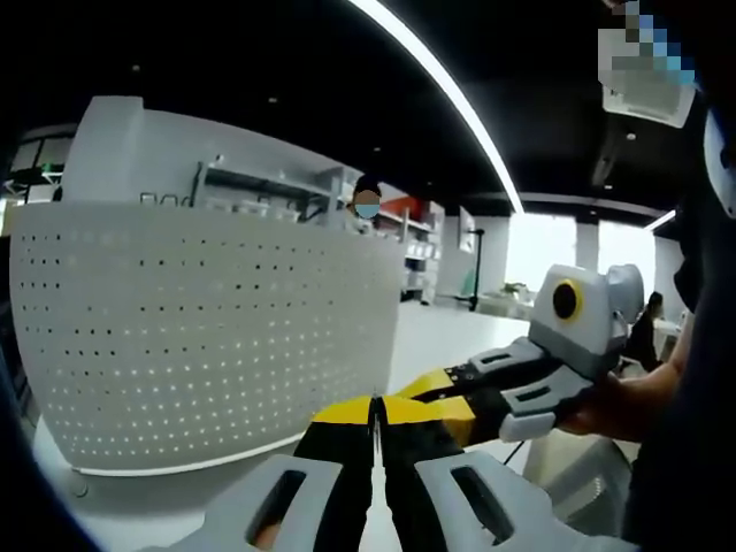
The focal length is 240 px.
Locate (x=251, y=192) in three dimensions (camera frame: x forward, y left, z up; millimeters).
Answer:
(2429, 1387, 1021)

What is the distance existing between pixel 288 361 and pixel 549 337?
0.335m

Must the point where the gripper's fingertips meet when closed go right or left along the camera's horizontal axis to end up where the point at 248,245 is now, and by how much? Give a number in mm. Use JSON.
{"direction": "left", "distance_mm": 152}

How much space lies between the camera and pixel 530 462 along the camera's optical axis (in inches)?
11.24

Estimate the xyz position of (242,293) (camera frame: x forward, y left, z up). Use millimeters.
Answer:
(279, 165, -15)

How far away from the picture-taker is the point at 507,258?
15.228 ft

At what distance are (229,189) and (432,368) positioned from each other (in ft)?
8.613

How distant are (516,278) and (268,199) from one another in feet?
15.453

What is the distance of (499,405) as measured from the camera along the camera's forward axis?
0.105 metres

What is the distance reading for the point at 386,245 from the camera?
1.571 feet

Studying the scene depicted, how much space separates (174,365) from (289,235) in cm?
23.4

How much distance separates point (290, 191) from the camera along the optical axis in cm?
258.2

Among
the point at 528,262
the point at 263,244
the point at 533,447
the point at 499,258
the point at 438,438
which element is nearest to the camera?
the point at 438,438

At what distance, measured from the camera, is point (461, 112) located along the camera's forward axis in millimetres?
1768

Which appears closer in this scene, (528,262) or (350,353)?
(350,353)

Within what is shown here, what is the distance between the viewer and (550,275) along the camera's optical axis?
0.140 m

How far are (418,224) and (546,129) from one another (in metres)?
2.694

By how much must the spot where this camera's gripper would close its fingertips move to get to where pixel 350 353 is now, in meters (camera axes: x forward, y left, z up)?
(0.317, 0.039, -0.083)

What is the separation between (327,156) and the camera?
10.425 feet

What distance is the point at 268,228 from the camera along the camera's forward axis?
11.56 inches

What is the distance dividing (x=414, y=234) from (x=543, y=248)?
9.222 ft

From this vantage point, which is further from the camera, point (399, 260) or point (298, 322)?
point (399, 260)

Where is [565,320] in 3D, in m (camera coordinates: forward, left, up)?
(0.121, -0.125, -0.025)

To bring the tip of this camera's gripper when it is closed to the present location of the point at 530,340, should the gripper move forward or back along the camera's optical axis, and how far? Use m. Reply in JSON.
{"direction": "forward", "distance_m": 0.042}

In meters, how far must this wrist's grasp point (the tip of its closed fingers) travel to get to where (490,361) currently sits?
0.092

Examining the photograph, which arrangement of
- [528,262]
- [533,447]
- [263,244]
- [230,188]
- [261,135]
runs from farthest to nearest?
[528,262]
[261,135]
[230,188]
[533,447]
[263,244]

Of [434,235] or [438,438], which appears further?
[434,235]
